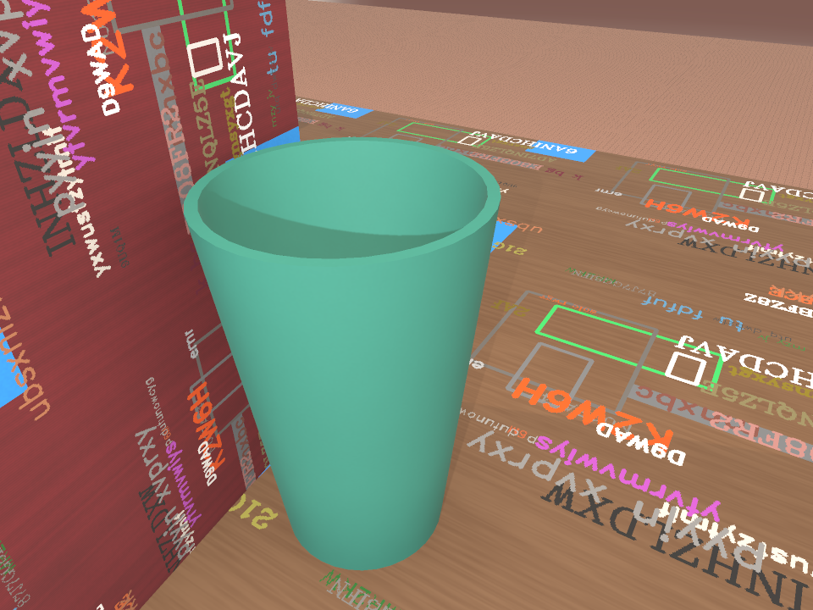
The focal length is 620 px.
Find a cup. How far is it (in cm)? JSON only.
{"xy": [351, 326], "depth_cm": 12.4}
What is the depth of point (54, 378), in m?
0.13
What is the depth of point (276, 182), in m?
0.17
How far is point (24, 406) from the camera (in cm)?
12.7
